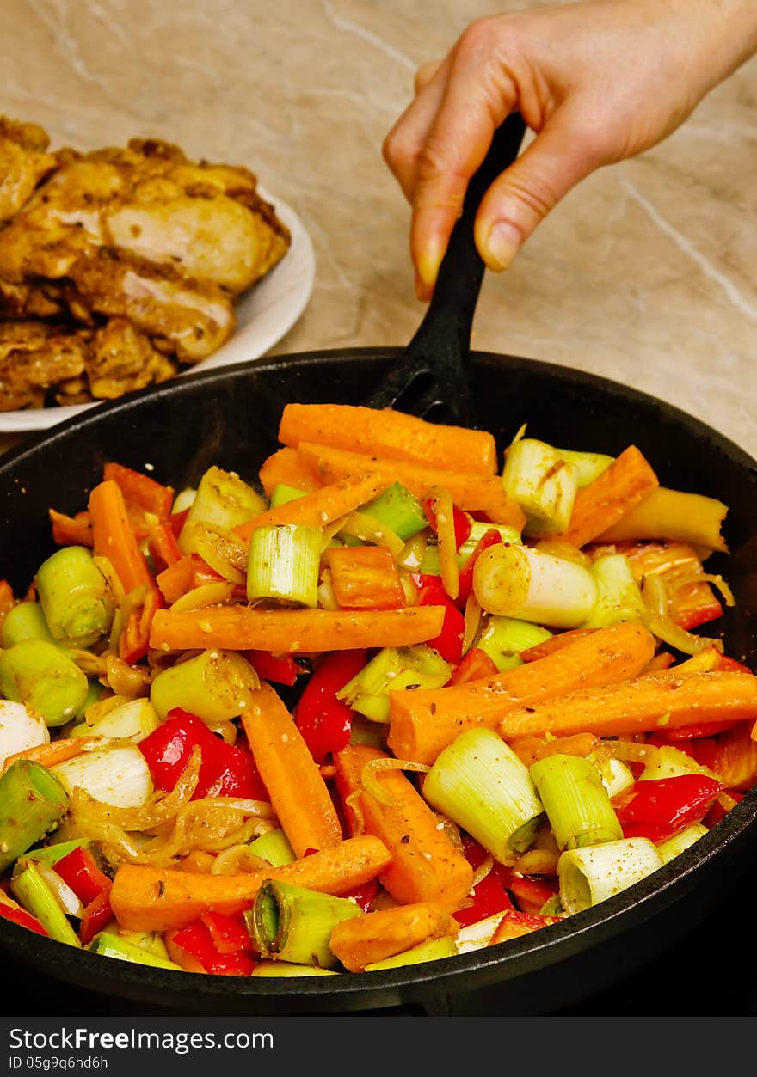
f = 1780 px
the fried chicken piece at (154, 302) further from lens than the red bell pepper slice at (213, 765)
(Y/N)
Y
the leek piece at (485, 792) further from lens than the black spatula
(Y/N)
N
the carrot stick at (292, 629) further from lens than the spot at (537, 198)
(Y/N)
N
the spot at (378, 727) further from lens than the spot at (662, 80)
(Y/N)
N
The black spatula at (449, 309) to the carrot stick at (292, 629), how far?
They're about 16.6 centimeters apart.
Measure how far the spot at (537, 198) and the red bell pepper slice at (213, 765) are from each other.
Looks like 26.6 centimeters.
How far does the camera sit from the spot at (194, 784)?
Estimated at 55.7 centimeters.
